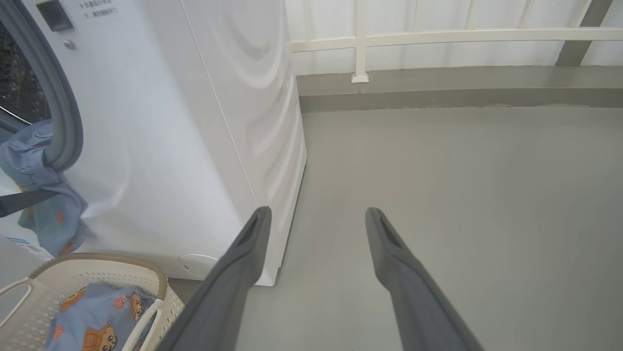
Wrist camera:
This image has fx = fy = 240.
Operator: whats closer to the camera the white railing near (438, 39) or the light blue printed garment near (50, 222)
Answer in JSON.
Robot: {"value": "light blue printed garment"}
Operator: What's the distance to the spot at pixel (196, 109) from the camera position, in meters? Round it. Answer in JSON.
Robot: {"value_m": 0.23}
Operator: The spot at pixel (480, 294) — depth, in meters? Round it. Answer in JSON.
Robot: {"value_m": 0.43}
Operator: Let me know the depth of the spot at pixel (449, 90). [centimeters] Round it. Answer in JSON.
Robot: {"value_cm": 89}
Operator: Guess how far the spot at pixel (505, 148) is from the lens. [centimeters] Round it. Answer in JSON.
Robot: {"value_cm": 71}
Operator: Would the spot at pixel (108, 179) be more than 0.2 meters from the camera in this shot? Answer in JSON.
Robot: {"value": true}
